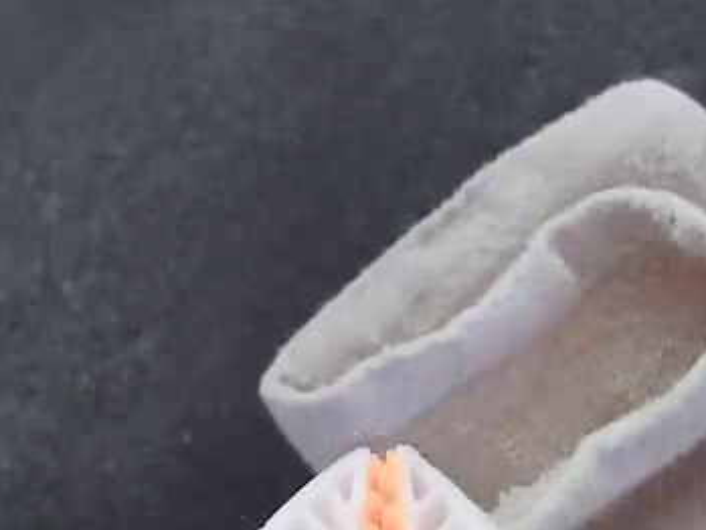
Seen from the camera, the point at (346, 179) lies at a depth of 29 cm.
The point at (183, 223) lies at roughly 30 cm from the camera.
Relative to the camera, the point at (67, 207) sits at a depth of 33 cm.
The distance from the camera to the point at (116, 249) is 31 cm.
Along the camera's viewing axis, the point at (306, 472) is 25 cm out.
